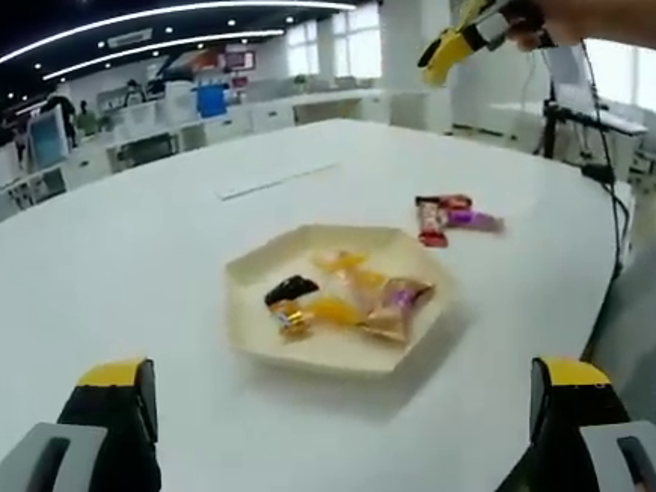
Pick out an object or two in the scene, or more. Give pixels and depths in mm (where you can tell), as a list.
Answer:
- hexagonal tray (252, 322): 274 mm
- white table (59, 307)

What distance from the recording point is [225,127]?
2322 millimetres

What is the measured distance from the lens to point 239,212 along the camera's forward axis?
512mm

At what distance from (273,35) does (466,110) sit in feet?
13.46

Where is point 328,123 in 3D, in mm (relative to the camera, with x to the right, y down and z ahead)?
(-1, -511, 1261)

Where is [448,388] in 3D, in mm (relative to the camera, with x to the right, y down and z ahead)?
(87, 105, 204)

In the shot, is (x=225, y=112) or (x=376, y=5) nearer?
(x=225, y=112)

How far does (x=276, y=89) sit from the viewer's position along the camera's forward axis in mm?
4143

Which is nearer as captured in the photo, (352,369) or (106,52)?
(352,369)

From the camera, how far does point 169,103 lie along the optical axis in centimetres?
210.6

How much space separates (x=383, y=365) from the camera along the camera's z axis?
0.22 m

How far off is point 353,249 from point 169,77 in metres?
6.76

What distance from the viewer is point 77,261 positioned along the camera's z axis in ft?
1.31

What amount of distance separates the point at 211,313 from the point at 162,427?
0.13m

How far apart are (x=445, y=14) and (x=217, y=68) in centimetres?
432.0

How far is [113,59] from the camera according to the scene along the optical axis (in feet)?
15.28

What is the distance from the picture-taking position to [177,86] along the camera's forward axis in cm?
210.2
